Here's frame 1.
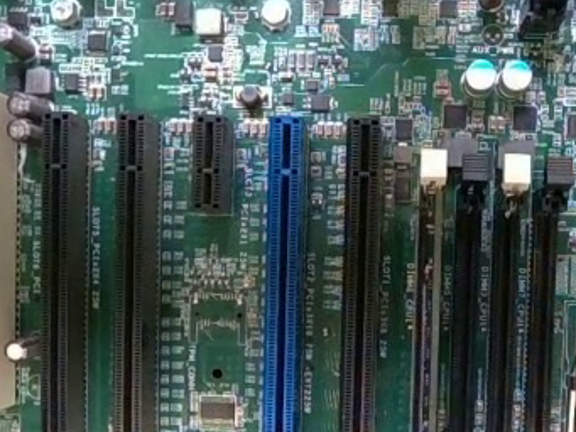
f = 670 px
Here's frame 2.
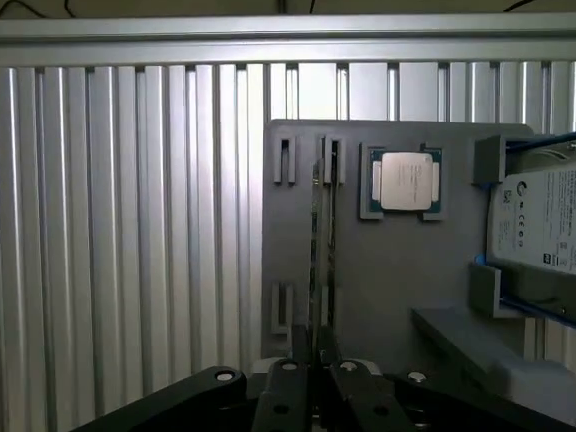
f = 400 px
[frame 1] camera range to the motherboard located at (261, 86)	190 mm
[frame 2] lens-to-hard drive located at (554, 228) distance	218 mm
